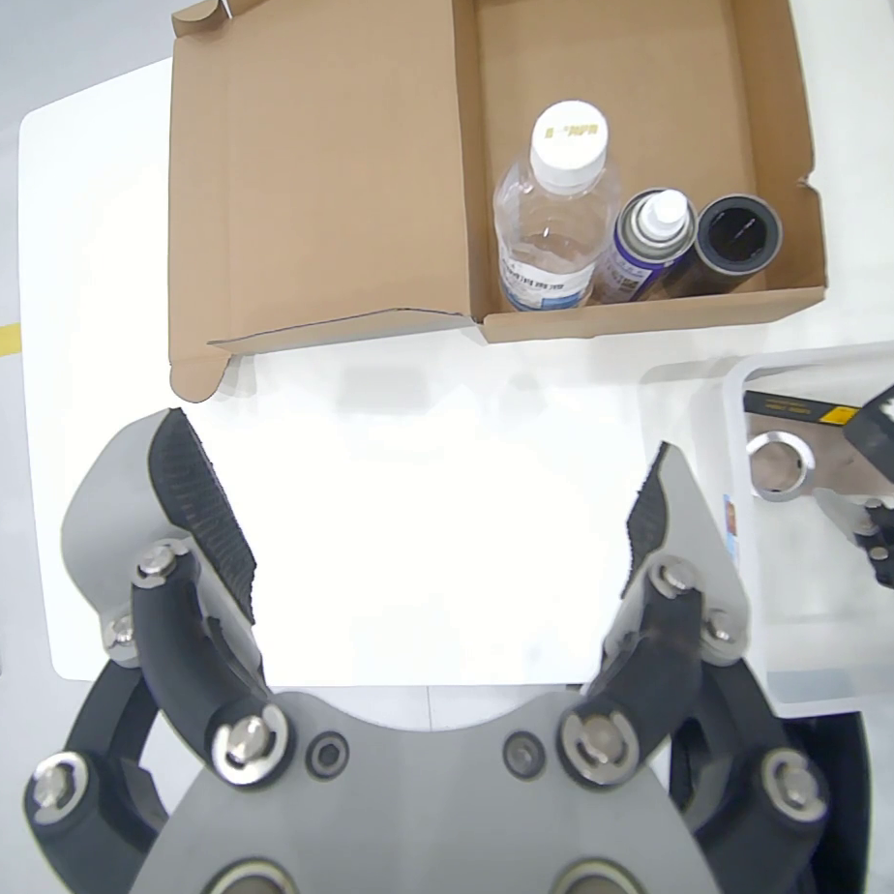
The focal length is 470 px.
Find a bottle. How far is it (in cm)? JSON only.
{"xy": [558, 199], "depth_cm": 20.7}
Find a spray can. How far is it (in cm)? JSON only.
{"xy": [653, 231], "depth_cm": 24.7}
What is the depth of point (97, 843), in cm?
5.7
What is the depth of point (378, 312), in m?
0.31
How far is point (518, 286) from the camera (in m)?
0.29
